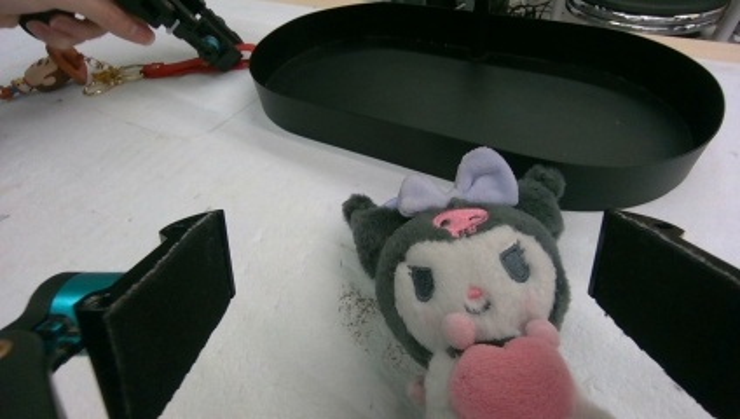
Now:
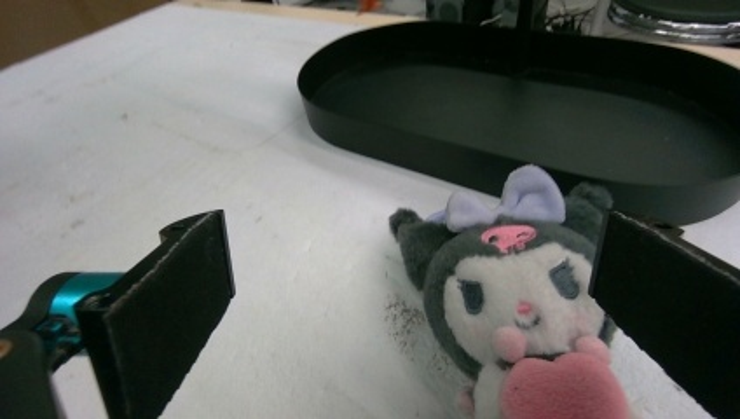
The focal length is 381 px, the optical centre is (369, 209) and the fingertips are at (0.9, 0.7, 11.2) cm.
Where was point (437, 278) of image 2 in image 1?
[388, 265]
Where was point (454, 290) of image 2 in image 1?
[405, 277]
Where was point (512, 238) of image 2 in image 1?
[464, 221]
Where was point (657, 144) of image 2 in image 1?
[609, 127]
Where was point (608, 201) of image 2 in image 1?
[561, 183]
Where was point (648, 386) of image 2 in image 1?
[598, 365]
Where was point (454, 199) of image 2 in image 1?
[407, 183]
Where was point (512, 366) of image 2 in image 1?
[461, 354]
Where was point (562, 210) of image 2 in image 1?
[516, 192]
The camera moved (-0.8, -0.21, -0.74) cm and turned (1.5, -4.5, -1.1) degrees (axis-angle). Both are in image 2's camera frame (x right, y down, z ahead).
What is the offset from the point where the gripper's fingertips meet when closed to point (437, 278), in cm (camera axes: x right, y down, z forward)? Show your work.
In image 1: (388, 265)
Lens distortion: small
With the camera's turn undone = (388, 265) rotated by (-1.5, 4.5, 1.1) degrees = (417, 276)
Shift in x = 417 − 437 = -20 px
Pixels from centre = 417 − 369 = 48 px
Depth = (focal length × move right − pixels from centre × move ahead) / shift = (381 × (-0.8) − 48 × (-0.74)) / (-20) = (-304.8 − (-35.52)) / (-20) = -269.28 / (-20) = 13.5 cm
Right of the camera = (x − centre x) × depth / focal length = (437 − 369) × 13.5 / 381 = 2.4 cm
Down from the camera = (y − centre y) × depth / focal length = (278 − 209) × 13.5 / 381 = 2.4 cm
From the fingertips = (right, down, depth) − fingertips = (2.4, 2.4, 13.5) − (0.9, 0.7, 11.2) = (1.5, 1.7, 2.3) cm
Is that point where the fingertips would close? no
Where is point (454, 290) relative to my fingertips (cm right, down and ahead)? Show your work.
In image 1: (405, 277)
Lens distortion: small
With the camera's turn undone = (405, 277) rotated by (-1.5, 4.5, 1.1) degrees = (434, 289)
Shift in x = 434 − 454 = -20 px
Pixels from centre = 434 − 369 = 65 px
Depth = (focal length × move right − pixels from centre × move ahead) / shift = (381 × (-0.8) − 65 × (-0.74)) / (-20) = (-304.8 − (-48.1)) / (-20) = -256.7 / (-20) = 12.8 cm
Right of the camera = (x − centre x) × depth / focal length = (454 − 369) × 12.8 / 381 = 2.9 cm
Down from the camera = (y − centre y) × depth / focal length = (290 − 209) × 12.8 / 381 = 2.7 cm
From the fingertips = (right, down, depth) − fingertips = (2.9, 2.7, 12.8) − (0.9, 0.7, 11.2) = (2.0, 2.0, 1.6) cm
Is that point where the fingertips would close? no
